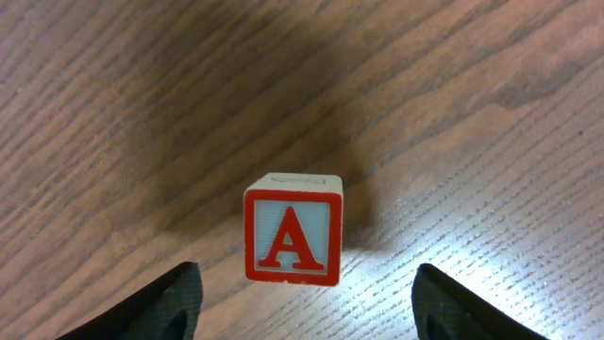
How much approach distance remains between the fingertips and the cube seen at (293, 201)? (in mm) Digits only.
6

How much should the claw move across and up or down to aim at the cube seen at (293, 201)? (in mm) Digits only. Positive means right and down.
-2, -24

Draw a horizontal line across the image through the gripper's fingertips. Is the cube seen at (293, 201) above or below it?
above

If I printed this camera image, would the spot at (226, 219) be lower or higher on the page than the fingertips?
higher

